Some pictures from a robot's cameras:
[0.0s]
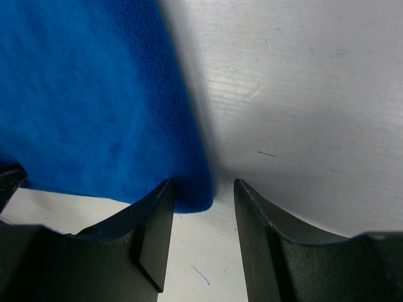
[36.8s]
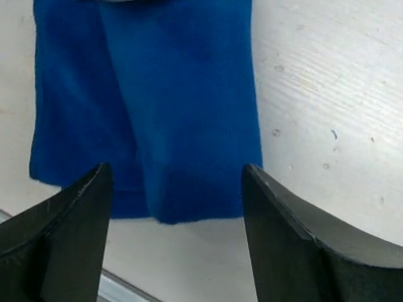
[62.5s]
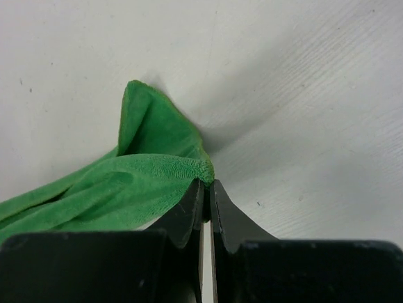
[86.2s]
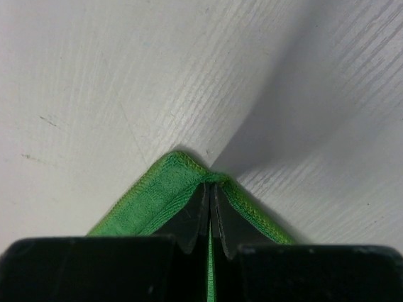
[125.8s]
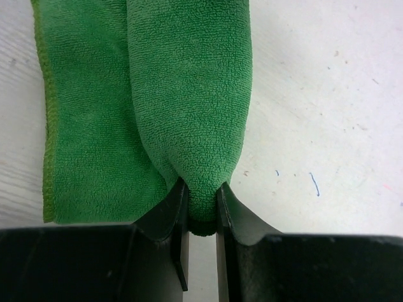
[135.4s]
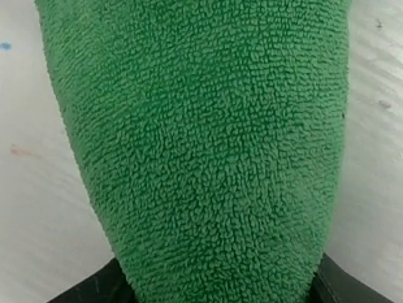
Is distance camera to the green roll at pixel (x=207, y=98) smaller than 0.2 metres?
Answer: Yes
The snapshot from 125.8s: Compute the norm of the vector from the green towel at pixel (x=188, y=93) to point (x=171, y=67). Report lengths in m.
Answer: 0.018
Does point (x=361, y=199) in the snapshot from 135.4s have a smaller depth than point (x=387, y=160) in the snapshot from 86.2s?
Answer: No
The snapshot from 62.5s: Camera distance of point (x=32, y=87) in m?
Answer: 0.436
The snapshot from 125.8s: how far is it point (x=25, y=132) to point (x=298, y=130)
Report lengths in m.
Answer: 0.205
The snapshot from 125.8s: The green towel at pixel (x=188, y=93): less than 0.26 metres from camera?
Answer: Yes
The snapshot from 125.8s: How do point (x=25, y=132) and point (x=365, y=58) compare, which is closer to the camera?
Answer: point (x=25, y=132)
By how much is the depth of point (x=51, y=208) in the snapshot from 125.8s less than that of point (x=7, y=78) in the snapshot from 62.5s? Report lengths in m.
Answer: 0.327
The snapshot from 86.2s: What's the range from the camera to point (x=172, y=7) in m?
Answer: 0.110
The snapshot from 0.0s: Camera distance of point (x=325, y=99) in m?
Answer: 0.107
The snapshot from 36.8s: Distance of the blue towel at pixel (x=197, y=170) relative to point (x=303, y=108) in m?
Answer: 0.083
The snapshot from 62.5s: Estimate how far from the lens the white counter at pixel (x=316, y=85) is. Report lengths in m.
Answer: 0.233
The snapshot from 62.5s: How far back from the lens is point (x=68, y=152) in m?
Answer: 0.418
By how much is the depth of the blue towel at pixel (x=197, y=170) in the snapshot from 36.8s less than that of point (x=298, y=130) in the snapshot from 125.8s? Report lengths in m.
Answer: 0.056
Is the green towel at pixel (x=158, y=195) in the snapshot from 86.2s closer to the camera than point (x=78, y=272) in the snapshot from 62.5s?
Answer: No
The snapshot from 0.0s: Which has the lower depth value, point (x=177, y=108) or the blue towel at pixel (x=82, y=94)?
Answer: point (x=177, y=108)
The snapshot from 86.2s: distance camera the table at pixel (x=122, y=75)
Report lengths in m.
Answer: 0.134
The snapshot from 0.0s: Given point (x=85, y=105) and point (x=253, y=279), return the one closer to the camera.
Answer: point (x=253, y=279)
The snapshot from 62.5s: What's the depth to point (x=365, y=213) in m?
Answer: 0.232
